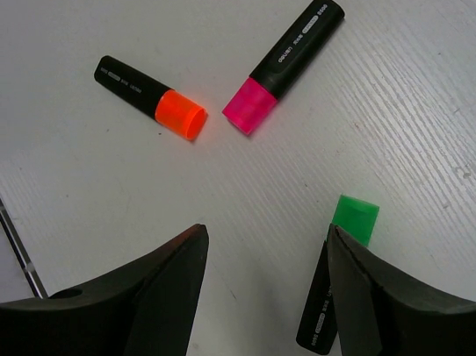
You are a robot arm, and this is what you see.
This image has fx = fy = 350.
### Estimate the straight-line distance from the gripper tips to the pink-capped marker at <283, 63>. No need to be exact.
Around 134 mm, I'd say.

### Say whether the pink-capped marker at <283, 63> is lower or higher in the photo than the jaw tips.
The pink-capped marker at <283, 63> is higher in the photo.

